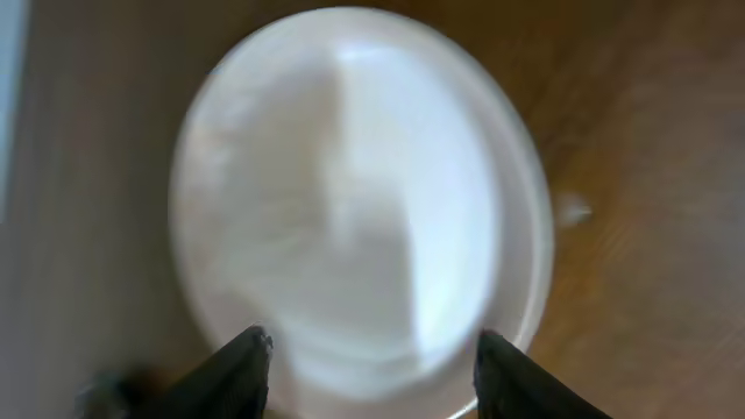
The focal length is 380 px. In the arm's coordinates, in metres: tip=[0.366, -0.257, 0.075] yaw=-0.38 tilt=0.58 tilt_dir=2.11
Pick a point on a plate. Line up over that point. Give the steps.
Plate: at (363, 239)
Where the gripper would land: (451, 276)
Gap right in the picture ≈ -0.042 m
Gap up in the picture ≈ 0.012 m
Picture right, in the arm's axes = (cos(yaw), sin(yaw)) = (cos(-0.38), sin(-0.38)) = (0.929, -0.371)
Picture up, in the arm's axes = (-sin(yaw), cos(yaw)) = (0.371, 0.929)
Move = gap right × picture right + gap up × picture up = -0.042 × (0.929, -0.371) + 0.012 × (0.371, 0.929) = (-0.035, 0.027) m
Goal = tip + move = (0.366, -0.257) + (-0.035, 0.027) = (0.331, -0.230) m
Length of the move = √((-0.035)² + 0.027²) = 0.044 m
Lined up to begin with (within 0.02 m)? 0.044 ≥ 0.02, so no
